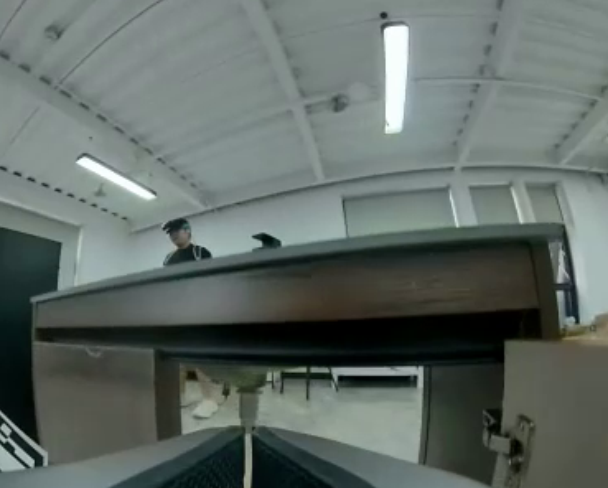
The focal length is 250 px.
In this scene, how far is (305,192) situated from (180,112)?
201.6 centimetres

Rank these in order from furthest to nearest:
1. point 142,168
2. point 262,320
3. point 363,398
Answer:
point 142,168
point 363,398
point 262,320

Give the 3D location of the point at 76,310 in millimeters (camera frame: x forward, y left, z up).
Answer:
(266, 333, -83)

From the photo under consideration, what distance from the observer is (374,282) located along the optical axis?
188mm

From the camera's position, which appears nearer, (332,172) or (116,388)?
(116,388)

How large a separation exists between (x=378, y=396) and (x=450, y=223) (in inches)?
99.51

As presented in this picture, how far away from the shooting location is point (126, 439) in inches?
7.78

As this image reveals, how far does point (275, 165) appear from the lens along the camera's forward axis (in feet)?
11.315

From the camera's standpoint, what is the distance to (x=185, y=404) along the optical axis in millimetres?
1771

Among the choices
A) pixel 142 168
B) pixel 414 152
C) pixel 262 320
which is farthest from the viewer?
pixel 414 152

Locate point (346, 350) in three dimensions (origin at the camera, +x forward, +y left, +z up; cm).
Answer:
(18.8, -3.6, -8.3)

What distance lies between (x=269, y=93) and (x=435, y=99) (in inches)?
67.13

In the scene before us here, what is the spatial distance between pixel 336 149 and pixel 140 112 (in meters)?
2.290

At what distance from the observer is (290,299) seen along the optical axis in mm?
199

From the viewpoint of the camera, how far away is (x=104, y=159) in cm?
257.5

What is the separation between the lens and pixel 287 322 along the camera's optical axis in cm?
19.7

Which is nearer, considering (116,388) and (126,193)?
(116,388)

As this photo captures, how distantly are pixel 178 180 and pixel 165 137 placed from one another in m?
0.746

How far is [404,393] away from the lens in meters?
2.145

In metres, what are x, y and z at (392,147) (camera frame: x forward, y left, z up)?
(3.276, -1.158, 1.262)

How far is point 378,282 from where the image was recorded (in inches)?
7.38

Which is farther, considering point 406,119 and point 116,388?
point 406,119

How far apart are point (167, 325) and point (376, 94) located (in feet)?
9.509
